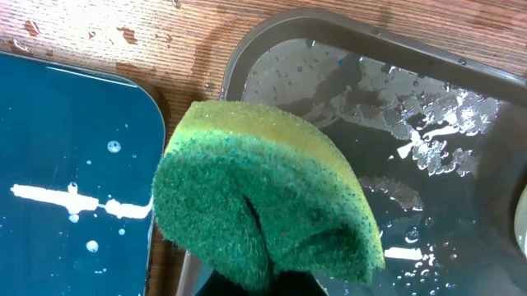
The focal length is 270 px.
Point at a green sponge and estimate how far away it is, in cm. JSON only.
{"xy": [260, 204], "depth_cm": 6.7}
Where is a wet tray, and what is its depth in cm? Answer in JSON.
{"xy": [417, 110], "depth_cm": 17.9}
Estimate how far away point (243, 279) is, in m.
0.060
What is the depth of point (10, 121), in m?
0.156
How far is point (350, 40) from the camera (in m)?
0.155
